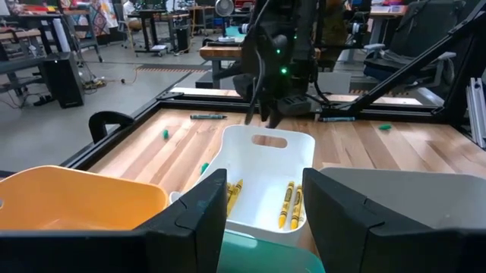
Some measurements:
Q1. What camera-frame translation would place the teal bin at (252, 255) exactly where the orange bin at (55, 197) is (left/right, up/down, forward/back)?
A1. 250 millimetres left; 38 millimetres up; 73 millimetres forward.

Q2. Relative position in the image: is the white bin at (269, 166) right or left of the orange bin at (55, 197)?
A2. Right.

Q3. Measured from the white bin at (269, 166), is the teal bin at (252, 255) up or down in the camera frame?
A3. Down.

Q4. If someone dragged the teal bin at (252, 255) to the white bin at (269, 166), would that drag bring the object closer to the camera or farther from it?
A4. Farther.

